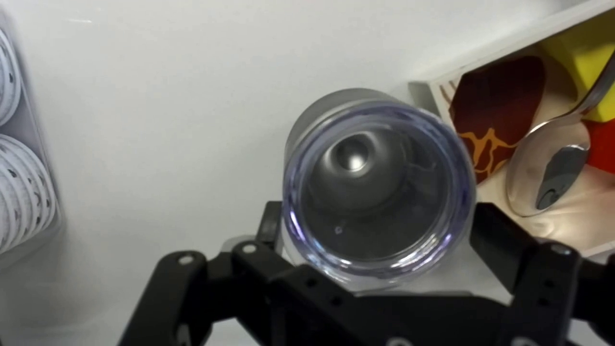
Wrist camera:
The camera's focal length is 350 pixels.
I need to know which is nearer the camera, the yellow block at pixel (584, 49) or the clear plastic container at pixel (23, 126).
The yellow block is closer.

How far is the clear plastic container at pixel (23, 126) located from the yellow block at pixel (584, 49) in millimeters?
About 389 millimetres, straight-line.

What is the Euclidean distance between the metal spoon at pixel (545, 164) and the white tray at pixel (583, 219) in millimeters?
~43 millimetres

